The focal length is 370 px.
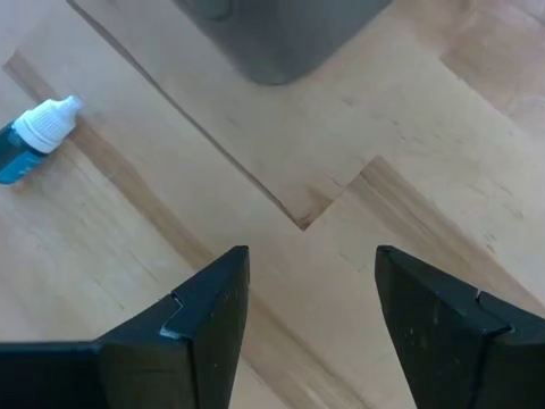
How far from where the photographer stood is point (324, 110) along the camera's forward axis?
5.96 inches

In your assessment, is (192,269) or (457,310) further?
(192,269)

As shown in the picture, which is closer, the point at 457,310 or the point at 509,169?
the point at 457,310

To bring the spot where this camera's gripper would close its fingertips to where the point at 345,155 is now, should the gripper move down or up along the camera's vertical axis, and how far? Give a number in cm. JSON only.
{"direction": "up", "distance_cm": 3.8}

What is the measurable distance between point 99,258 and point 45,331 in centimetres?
4.2

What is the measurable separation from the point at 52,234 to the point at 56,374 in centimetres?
15.4

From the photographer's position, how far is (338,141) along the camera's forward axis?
0.150 metres

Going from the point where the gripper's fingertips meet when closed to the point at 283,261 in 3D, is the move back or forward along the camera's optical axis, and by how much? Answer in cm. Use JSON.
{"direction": "forward", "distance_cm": 4.3}

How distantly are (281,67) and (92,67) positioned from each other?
0.085m

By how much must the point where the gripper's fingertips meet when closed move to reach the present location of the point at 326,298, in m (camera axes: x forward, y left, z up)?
(0.040, -0.007, -0.019)

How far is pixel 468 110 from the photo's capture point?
14.3cm

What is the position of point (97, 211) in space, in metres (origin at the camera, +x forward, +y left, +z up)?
(0.165, 0.077, -0.003)

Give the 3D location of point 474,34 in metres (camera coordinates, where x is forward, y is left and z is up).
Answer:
(0.143, -0.080, 0.068)

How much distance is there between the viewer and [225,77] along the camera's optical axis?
0.519 feet

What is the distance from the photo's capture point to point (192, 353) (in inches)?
2.31

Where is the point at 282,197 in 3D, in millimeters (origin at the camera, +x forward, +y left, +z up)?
(153, -4, 3)

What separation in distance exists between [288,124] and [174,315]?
105 millimetres

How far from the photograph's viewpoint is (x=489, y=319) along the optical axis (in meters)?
0.062

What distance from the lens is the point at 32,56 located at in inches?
6.79

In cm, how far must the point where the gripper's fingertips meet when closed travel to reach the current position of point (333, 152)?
5.8

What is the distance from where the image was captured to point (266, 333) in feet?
0.500

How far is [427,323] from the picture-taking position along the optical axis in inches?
2.98

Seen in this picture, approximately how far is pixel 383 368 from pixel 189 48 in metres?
0.156

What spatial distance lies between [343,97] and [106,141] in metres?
0.105

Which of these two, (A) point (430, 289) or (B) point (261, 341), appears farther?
(B) point (261, 341)
